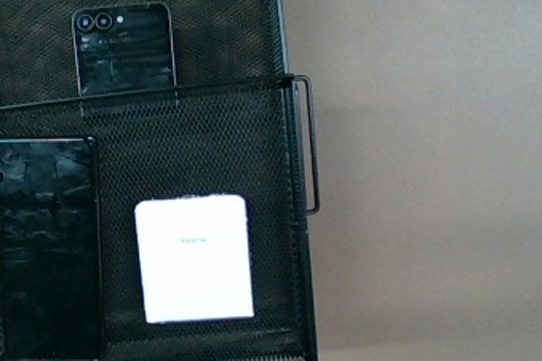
Operator: In a 1x2 grid whose cells are indexed by increasing x, which cell contains the small squarish black phone near (123, 48), column 1 or column 0? Return JSON.
Robot: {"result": "column 0"}
Operator: Starting a slow upward pan at the bottom of the picture, which would a viewer see before the other: the long black phone near (48, 248) or the small squarish black phone near (123, 48)? Return JSON.
Robot: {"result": "the long black phone"}
